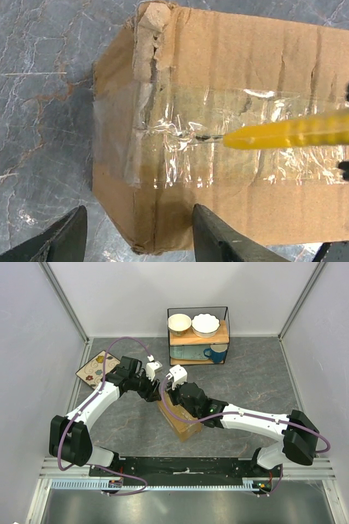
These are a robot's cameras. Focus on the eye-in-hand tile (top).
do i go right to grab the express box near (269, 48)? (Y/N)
Y
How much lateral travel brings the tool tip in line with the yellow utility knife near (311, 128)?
right 4.6cm
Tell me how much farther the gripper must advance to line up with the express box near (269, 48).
5.8cm
